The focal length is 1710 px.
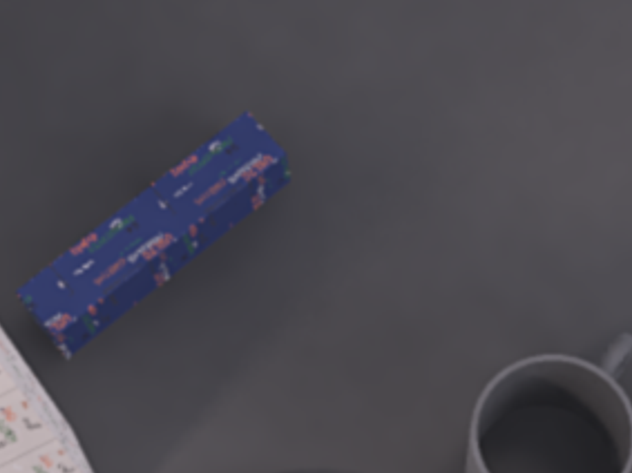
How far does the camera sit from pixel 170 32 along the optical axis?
1068 mm

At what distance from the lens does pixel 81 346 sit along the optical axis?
0.991m

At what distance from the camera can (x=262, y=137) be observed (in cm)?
99.3

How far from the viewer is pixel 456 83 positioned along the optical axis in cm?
104.5

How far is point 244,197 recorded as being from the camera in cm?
99.4

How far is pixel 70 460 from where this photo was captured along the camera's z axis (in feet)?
2.735

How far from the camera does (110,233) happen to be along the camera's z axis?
975mm

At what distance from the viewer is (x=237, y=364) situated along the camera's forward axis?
984 mm
